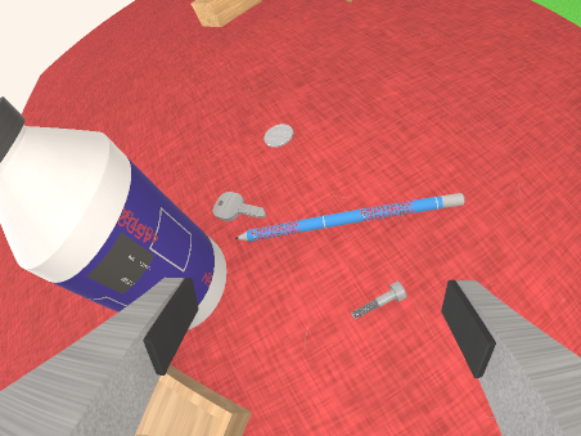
| hand lateral shift for the coin at <278, 135> | left 0.03m |
| hand lateral shift for the pen at <354, 216> | right 0.02m |
| hand lateral shift for the block at <226, 1> | left 0.13m |
| hand lateral shift for the key at <235, 207> | left 0.05m |
